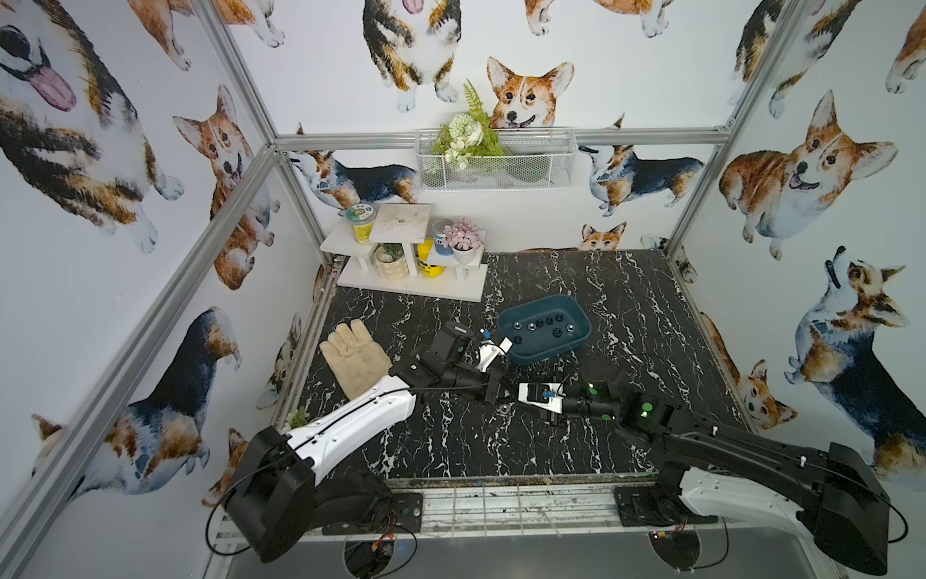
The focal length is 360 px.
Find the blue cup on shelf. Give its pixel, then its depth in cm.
(438, 225), 98.5 cm
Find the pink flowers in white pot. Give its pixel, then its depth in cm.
(462, 237), 91.5 cm
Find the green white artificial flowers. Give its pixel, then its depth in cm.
(469, 133), 78.8 cm
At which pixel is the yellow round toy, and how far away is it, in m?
(424, 249), 1.065 m
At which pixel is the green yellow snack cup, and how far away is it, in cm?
(361, 216), 99.5 cm
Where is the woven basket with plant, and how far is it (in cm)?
(391, 264), 110.6 cm
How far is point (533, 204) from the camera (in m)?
1.133
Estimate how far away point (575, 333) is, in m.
1.030
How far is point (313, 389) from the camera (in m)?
0.935
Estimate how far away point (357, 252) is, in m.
1.034
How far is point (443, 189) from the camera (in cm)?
92.1
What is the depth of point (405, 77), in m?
0.849
